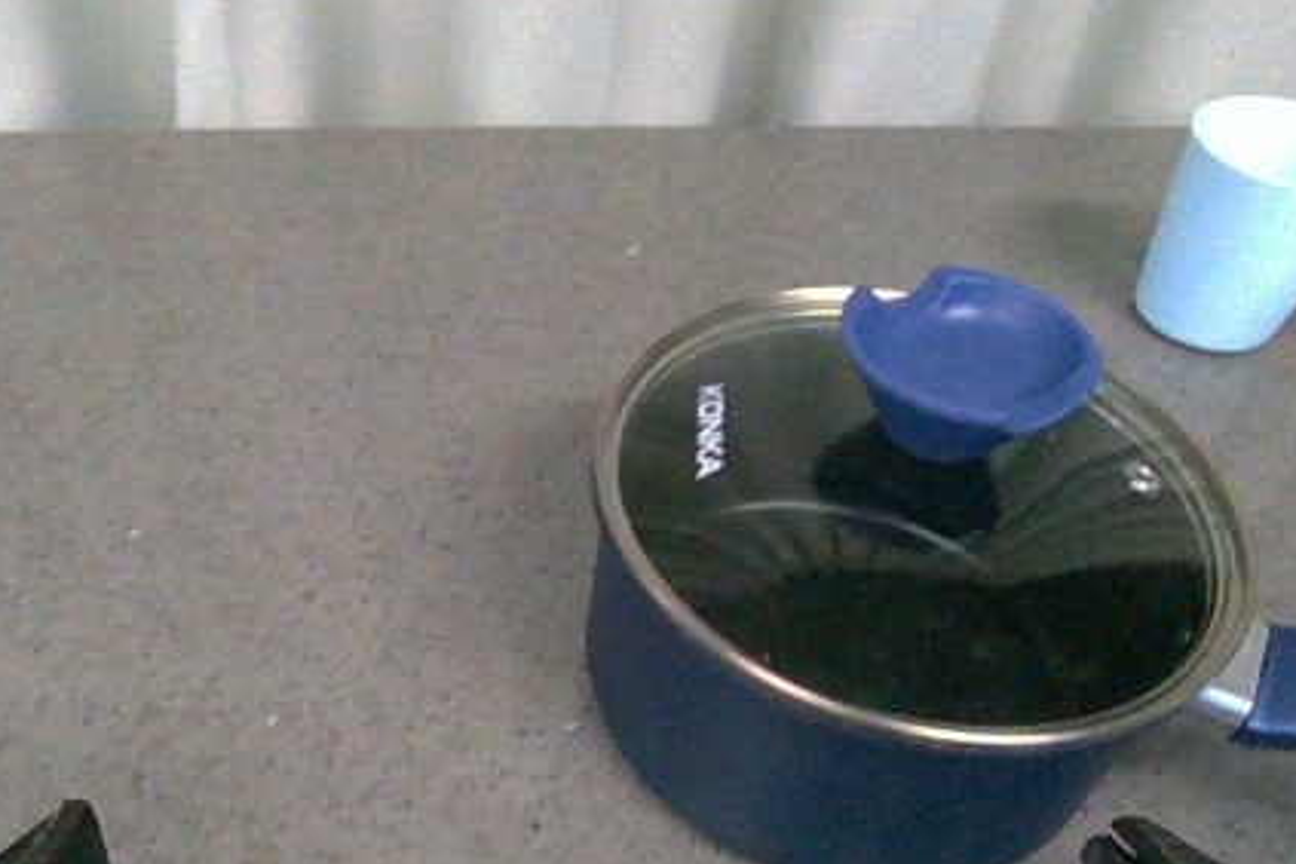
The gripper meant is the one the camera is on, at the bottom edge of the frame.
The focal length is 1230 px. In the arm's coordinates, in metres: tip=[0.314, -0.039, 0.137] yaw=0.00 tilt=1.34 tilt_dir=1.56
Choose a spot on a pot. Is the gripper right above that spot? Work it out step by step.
Pot: pixel (899, 739)
Going straight down, the gripper lands: below the picture
Error right in the picture ≈ 0.090 m
Error up in the picture ≈ 0.114 m
Picture right, in the arm's axes = (cos(yaw), sin(yaw)) = (cos(0.00), sin(0.00)) = (1.000, 0.000)
Picture up, in the arm's axes = (-sin(yaw), cos(yaw)) = (0.000, 1.000)
Move = error right × picture right + error up × picture up = 0.090 × (1.000, 0.000) + 0.114 × (0.000, 1.000) = (0.090, 0.114) m
Target = tip + move = (0.314, -0.039) + (0.090, 0.114) = (0.404, 0.075) m
Length of the move = √(0.090² + 0.114²) = 0.145 m
Lined up (within 0.02 m)? 0.145 ≥ 0.02, so no
